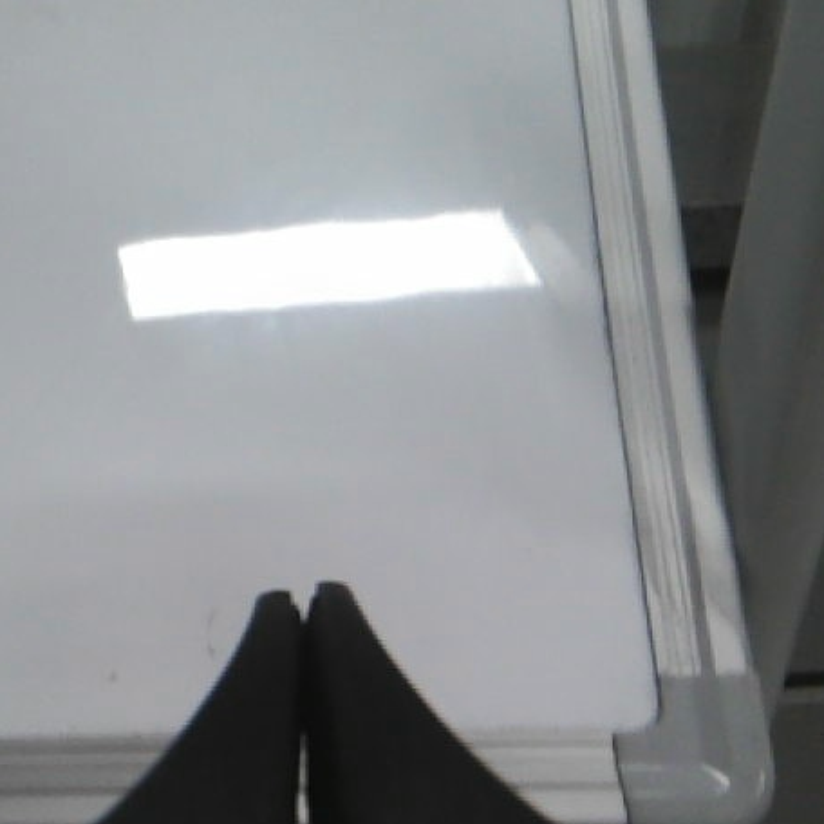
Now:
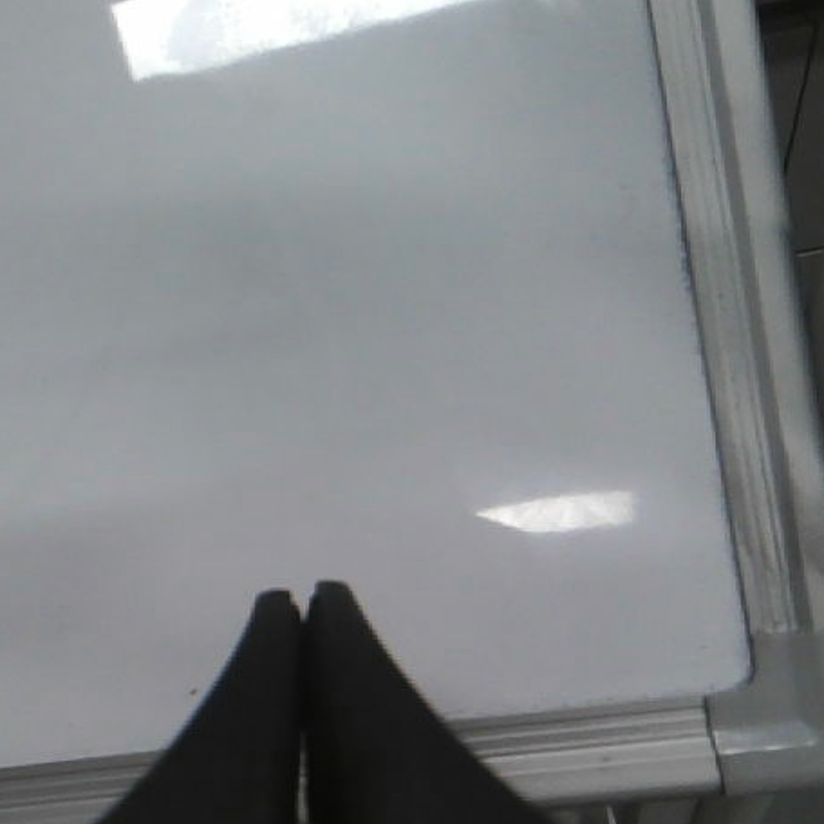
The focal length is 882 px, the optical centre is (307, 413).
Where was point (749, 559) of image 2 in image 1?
[657, 599]
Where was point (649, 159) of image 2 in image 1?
[576, 243]
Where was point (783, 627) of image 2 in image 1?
[688, 669]
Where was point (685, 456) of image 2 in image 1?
[600, 497]
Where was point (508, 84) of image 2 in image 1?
[460, 172]
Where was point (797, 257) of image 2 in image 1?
[702, 333]
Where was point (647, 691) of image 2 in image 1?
[556, 723]
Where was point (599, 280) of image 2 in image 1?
[528, 336]
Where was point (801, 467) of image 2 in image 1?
[705, 515]
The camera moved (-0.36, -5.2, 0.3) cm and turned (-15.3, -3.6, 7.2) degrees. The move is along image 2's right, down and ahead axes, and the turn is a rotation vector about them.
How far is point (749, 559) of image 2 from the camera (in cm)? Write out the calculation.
In image 1: (657, 599)
Lens distortion: small
Without the rotation = (657, 599) rotated by (15.3, 3.6, -7.2) degrees = (724, 314)
Shift in y = 314 - 559 = -245 px
Pixels from centre = 314 - 413 = -99 px
Depth = (focal length * move down - pixels from centre * move ahead) / shift = (882 * (-5.2) - (-99) * 0.3) / (-245) = (-4586.4 - (-29.7)) / (-245) = -4556.7 / (-245) = 18.6 cm
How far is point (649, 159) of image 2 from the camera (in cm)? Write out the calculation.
In image 1: (576, 243)
Lens distortion: small
Without the rotation = (576, 243) rotated by (15.3, 3.6, -7.2) degrees = (626, -70)
Shift in y = -70 - 159 = -229 px
Pixels from centre = -70 - 413 = -483 px
Depth = (focal length * move down - pixels from centre * move ahead) / shift = (882 * (-5.2) - (-483) * 0.3) / (-229) = (-4586.4 - (-144.9)) / (-229) = -4441.5 / (-229) = 19.4 cm
